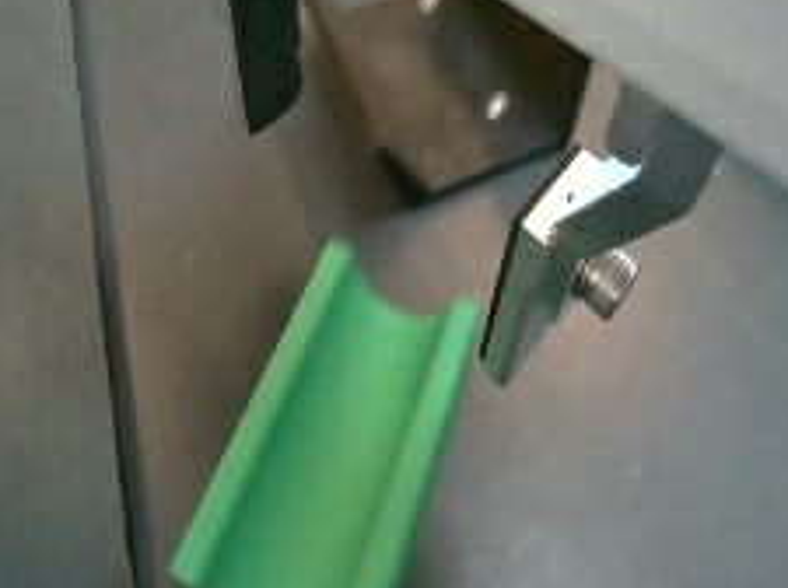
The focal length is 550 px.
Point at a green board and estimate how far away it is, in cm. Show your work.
Position in the image: (299, 544)
Edge pixels: (240, 431), (419, 513)
Size in pixels = √((419 − 240)² + (513 − 431)²) = 197 px
True size ≈ 5.7 cm
Depth = focal length × true size / size in pixels = 550 × 5.7 / 197 = 15.9 cm
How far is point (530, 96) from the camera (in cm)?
27.5
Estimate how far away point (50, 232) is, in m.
0.222
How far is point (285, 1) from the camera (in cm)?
15.9
